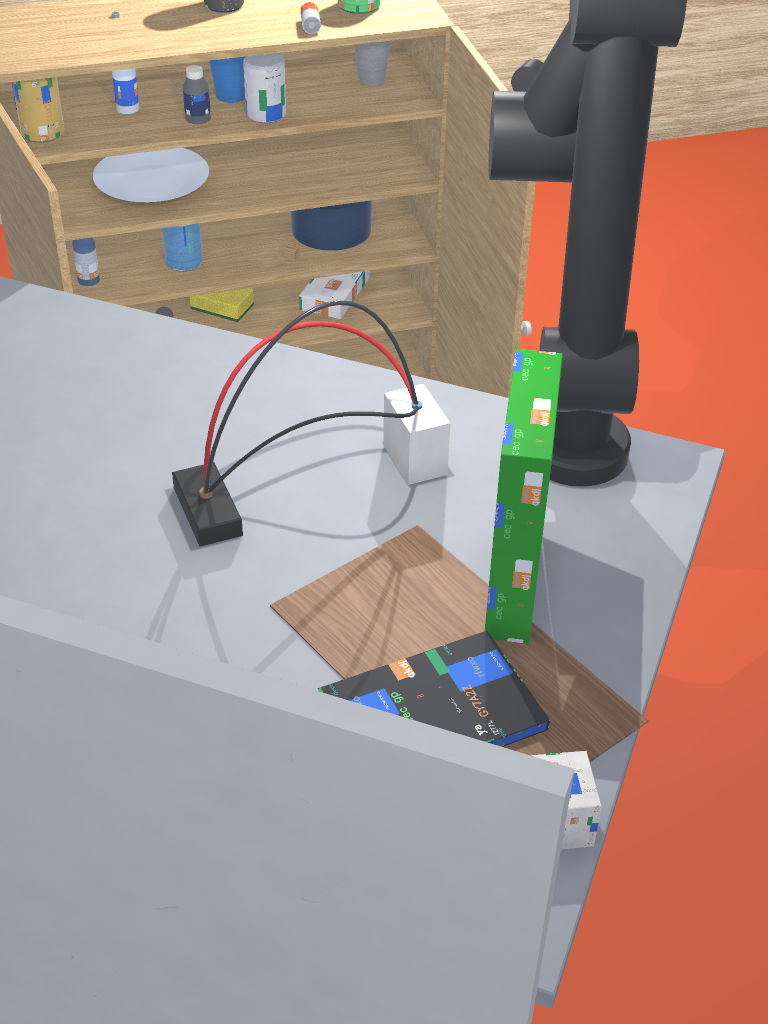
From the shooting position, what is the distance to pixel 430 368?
10.203 feet

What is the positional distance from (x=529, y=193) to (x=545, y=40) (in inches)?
58.06

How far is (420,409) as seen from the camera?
1825 millimetres

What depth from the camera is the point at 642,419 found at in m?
3.068

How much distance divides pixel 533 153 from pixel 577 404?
0.310 metres

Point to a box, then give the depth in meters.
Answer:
[522,494], 1.500 meters

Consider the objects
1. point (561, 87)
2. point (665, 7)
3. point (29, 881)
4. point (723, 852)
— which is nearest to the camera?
point (29, 881)

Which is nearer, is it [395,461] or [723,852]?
[395,461]

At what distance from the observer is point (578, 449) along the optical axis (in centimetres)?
184.8

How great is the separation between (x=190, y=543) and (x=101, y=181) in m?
1.239

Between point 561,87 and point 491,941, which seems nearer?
point 491,941

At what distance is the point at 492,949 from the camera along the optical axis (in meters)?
0.890

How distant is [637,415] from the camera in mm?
3078

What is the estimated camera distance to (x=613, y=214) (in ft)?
5.453

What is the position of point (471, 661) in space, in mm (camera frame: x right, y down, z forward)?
(98, 167, 1608)

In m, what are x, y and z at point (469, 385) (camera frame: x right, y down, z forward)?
(0.171, -0.253, 2.883)

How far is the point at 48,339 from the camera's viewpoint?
2076 mm

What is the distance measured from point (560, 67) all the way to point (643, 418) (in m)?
1.521
